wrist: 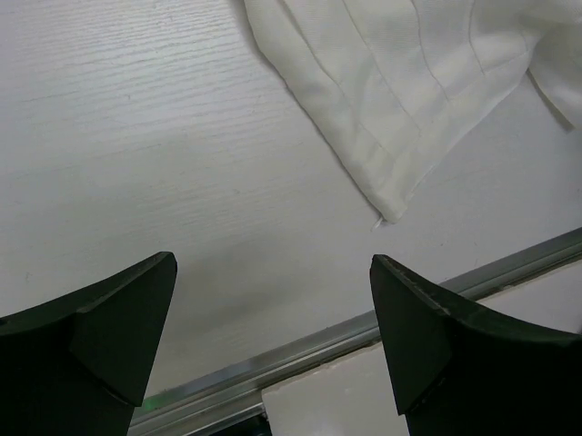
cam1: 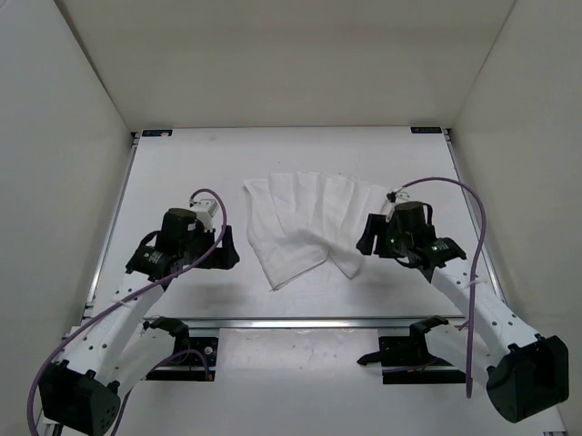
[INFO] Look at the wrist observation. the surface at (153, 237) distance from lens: 24cm
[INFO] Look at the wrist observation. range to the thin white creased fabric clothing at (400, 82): 27cm
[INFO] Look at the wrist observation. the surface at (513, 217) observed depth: 34cm
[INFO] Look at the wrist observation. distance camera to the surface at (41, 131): 21cm
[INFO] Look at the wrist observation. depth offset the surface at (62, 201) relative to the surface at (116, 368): 12cm
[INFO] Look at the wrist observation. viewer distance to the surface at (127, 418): 11cm
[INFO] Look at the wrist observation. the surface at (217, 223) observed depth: 25cm
